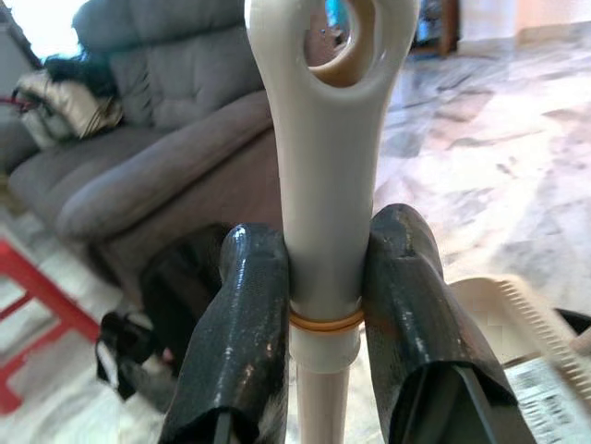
Query: What is the direct line distance between the point at (331, 305) and the cream broom handle located at (328, 166)? Roughly is fine. Write numbers in words.
Result: Thirty-six millimetres
Query: Along the viewing direction, how far away is the cream broom handle located at (328, 166)? Roughly is fine. Write numbers in words.
Result: Seventy-two millimetres
Query: the point at (354, 101) further than 50 millimetres from cam
Result: Yes
Query: Report the depth value at the point at (331, 305). Roughly is fine. Write numbers in words.
Result: Ninety-one millimetres
Query: Is the distance from the camera to the point at (112, 217) smaller than the distance from the camera to the point at (362, 275)?
Result: No
Query: the depth at the point at (307, 95)? Roughly is fine. Write numbers in words.
Result: Sixty-three millimetres
Query: Give me the depth of the point at (542, 302). Roughly is fine. Write numbers in words.
Result: Four hundred forty millimetres
